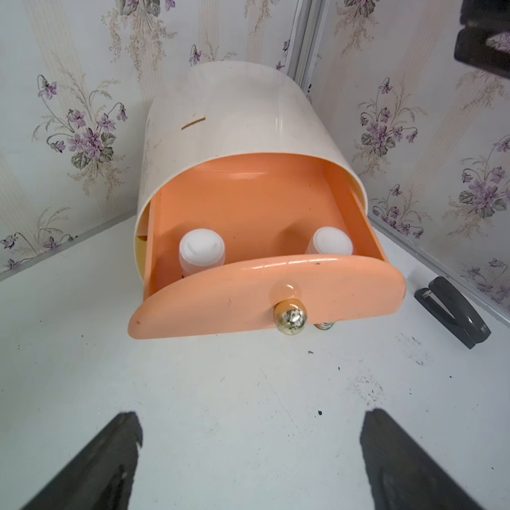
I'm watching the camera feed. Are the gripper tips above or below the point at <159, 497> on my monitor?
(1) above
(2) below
1
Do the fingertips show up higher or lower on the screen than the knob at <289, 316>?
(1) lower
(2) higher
1
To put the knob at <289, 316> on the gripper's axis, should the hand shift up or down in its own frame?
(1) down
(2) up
1
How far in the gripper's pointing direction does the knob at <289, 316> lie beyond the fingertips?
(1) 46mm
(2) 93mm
2
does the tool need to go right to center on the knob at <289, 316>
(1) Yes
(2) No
1
